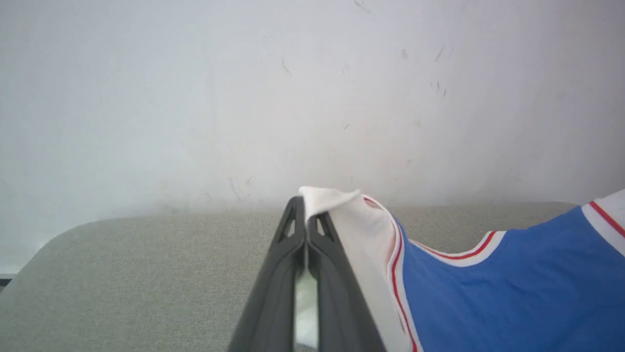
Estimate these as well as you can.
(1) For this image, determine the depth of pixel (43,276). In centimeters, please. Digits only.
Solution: 33.5
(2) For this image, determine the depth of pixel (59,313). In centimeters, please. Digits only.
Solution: 29.3
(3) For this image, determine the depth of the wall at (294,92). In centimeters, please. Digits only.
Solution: 42.4
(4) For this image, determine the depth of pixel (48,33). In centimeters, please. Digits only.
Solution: 34.1
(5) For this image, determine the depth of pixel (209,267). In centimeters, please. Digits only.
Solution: 35.3
